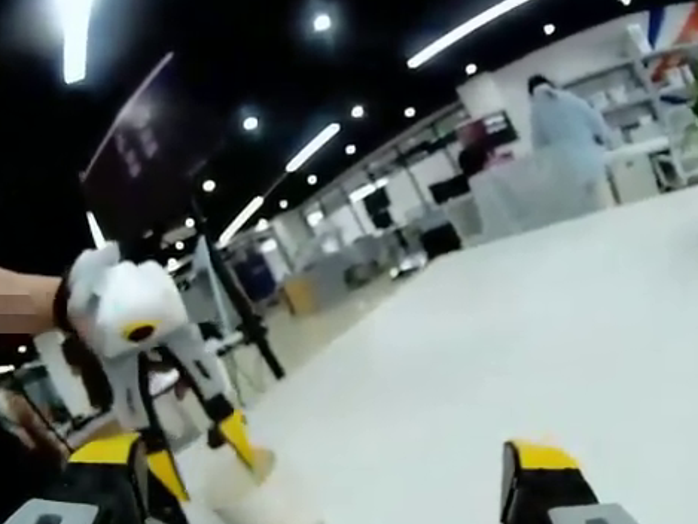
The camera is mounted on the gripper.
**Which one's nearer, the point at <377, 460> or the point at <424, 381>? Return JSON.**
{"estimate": "point at <377, 460>"}

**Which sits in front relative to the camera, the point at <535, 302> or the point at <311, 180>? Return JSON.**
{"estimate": "point at <535, 302>"}

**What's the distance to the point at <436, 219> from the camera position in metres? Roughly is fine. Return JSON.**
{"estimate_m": 4.6}

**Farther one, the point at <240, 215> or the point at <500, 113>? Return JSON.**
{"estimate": "point at <240, 215>"}

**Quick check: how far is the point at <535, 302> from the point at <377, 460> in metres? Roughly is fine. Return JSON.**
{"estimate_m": 0.4}

